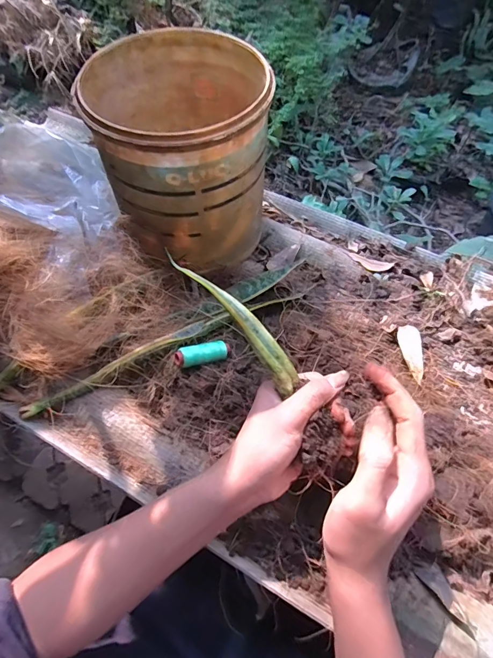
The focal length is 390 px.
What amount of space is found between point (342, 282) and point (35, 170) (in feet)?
1.507

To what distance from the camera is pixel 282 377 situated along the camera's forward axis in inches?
11.90

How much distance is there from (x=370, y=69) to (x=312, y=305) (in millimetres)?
2249

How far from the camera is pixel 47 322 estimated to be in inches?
14.56

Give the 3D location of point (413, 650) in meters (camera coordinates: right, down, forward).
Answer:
(0.135, 0.260, 0.318)

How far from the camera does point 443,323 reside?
0.440 m

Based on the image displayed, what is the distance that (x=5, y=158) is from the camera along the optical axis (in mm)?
536

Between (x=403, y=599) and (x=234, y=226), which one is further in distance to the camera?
(x=234, y=226)

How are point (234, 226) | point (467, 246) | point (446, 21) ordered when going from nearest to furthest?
point (234, 226) < point (467, 246) < point (446, 21)

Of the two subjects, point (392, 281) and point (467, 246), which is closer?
point (392, 281)

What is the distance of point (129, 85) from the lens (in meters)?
0.444

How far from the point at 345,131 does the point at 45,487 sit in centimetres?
207.7

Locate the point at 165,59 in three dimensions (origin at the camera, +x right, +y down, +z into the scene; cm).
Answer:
(-9.0, -29.9, 43.6)

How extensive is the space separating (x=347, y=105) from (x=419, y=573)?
231.5 cm

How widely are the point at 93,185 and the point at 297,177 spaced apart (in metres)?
1.530

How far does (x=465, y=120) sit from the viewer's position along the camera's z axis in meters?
1.810

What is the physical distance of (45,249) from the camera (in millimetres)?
430

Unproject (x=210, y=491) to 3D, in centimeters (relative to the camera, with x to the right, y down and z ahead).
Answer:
(-2.7, 12.0, 29.2)

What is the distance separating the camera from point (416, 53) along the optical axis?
2110 millimetres

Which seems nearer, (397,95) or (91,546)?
(91,546)

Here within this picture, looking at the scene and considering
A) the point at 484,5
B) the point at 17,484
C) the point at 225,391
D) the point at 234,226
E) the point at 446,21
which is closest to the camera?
the point at 225,391

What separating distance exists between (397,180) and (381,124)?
1.936 feet

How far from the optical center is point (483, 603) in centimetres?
32.7
